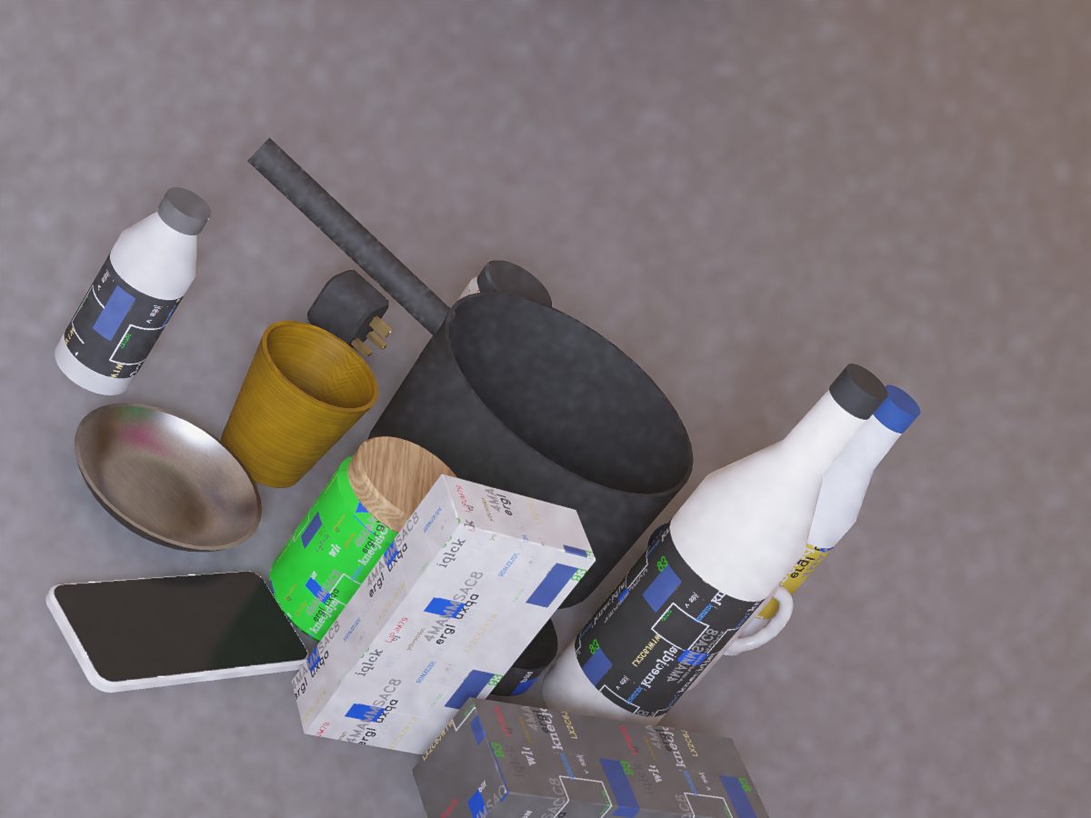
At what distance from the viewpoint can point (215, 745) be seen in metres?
1.129

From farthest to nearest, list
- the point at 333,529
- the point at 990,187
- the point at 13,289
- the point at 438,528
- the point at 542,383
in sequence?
the point at 990,187, the point at 542,383, the point at 13,289, the point at 333,529, the point at 438,528

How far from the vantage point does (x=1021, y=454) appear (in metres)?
2.080

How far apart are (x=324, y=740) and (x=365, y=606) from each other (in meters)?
0.088

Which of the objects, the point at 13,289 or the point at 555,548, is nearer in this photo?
the point at 555,548

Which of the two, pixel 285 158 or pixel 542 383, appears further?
pixel 542 383

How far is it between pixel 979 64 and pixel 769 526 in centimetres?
208.5

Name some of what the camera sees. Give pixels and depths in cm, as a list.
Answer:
- bottle (134, 295): 126.6 cm
- box (441, 615): 113.9 cm

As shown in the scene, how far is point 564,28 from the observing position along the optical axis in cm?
226.7

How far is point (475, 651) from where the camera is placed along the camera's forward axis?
116.8 cm

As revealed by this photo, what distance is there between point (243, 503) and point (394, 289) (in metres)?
0.195

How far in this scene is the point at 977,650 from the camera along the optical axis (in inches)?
67.35

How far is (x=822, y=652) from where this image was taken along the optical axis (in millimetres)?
1568

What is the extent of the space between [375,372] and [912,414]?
393 millimetres

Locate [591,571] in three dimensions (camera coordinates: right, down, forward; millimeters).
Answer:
(31, 110, 1395)

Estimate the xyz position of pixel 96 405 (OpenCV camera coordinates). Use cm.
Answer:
(-28.3, -0.2, 129.7)

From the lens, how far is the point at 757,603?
4.144 feet

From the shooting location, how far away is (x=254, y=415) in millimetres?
1305
